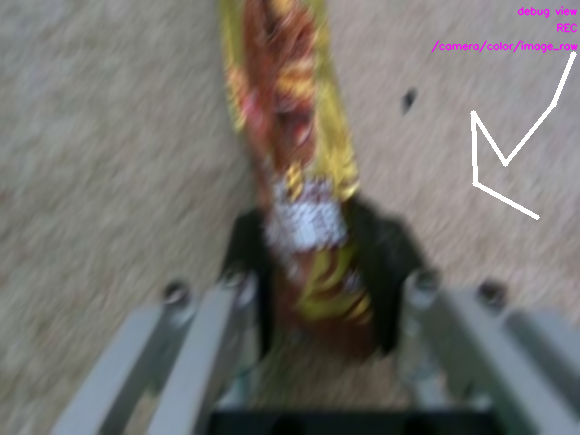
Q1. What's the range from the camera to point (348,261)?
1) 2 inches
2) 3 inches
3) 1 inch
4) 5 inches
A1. 4

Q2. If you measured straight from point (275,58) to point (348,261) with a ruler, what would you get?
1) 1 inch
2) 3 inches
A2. 2

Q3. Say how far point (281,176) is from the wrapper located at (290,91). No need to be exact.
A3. 1 inch

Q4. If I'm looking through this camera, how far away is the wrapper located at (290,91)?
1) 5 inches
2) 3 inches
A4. 1

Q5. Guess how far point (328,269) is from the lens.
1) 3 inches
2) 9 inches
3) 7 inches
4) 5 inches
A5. 4

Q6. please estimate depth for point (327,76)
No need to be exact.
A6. 5 inches

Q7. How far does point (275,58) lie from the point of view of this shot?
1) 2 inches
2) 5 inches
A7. 2

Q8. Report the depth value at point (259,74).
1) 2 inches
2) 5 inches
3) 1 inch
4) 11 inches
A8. 2

